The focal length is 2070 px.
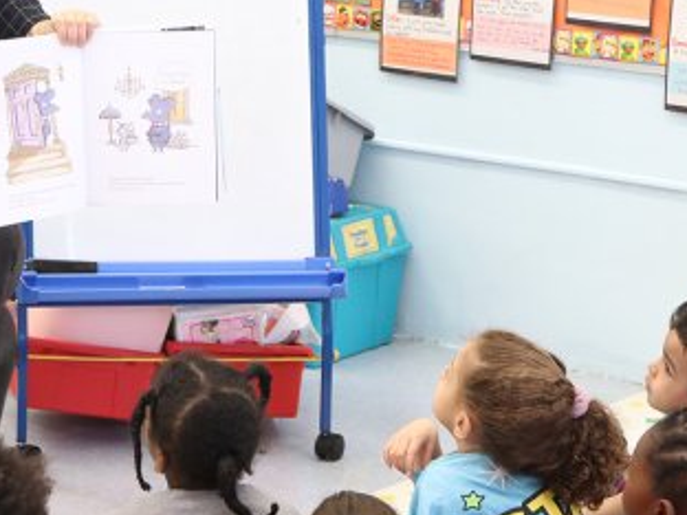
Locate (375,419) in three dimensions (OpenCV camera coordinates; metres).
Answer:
(0.07, 0.36, 4.68)

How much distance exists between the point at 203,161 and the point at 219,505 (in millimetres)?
1358

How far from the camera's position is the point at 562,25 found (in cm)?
490

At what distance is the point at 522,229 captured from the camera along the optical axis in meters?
5.06

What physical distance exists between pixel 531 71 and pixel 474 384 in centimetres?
228

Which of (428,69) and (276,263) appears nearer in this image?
(276,263)

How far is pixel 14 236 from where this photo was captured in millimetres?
3657

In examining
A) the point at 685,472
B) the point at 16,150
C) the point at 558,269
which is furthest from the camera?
the point at 558,269

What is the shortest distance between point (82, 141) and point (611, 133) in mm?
1685

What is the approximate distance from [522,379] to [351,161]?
2.46m

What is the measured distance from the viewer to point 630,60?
15.8 ft

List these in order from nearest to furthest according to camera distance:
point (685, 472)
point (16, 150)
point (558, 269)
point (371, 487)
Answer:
point (685, 472), point (16, 150), point (371, 487), point (558, 269)

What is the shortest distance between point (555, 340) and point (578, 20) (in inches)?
30.7

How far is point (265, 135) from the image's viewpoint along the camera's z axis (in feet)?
14.5

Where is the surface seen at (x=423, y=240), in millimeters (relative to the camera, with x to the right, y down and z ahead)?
(202, -42, 5230)

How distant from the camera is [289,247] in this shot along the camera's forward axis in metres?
4.41

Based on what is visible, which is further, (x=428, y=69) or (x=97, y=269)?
(x=428, y=69)

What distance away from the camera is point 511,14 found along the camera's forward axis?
4959 mm

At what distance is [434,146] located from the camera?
203 inches

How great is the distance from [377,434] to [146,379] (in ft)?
1.72

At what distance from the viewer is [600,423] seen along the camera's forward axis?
9.10ft

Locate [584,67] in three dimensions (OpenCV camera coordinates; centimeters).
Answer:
(57, -45, 489)

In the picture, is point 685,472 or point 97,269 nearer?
point 685,472
